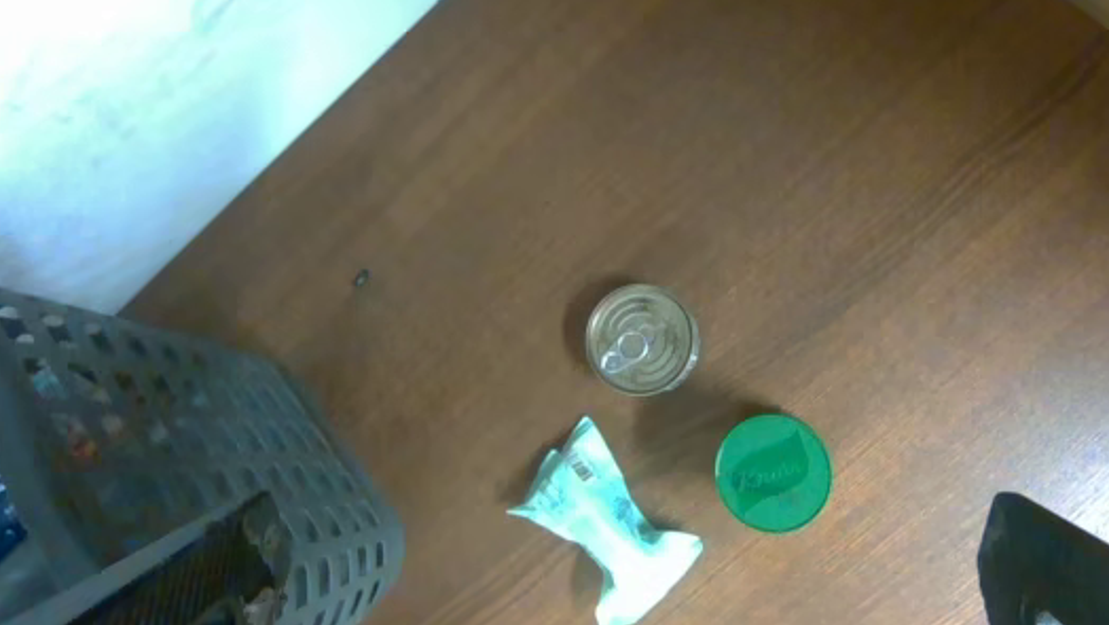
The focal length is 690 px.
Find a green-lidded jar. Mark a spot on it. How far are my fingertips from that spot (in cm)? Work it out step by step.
Where the fingertips would meet: pixel (635, 527), depth: about 9.5 cm
Green-lidded jar: pixel (773, 467), depth: about 38.8 cm
Forward = object depth - fingertip depth = 38.8 - 9.5 = 29.3 cm
Right of the fingertips: about 7.7 cm
Down from the fingertips: about 7.4 cm
Total distance = sqrt(forward^2 + right^2 + down^2) = sqrt(29.3^2 + 7.7^2 + 7.4^2) = 31.2 cm
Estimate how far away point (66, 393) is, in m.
0.320
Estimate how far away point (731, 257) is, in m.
0.499
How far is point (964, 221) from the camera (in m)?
0.468
